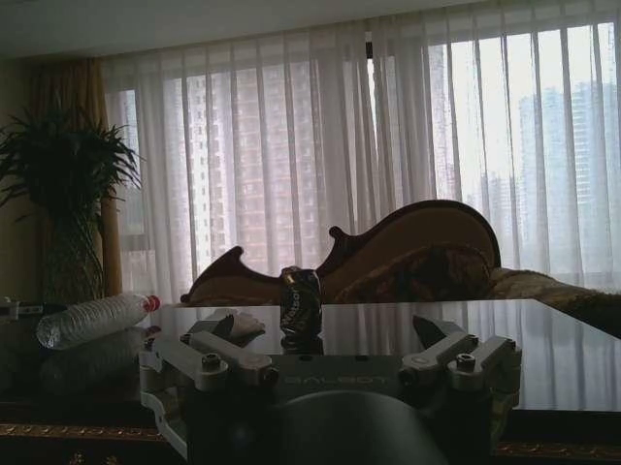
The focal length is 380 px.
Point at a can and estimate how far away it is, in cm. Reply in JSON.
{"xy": [302, 301], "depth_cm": 53.2}
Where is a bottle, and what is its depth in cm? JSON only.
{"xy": [93, 320], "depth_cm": 58.0}
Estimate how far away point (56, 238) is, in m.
2.080
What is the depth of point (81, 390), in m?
0.401
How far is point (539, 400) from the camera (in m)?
0.324
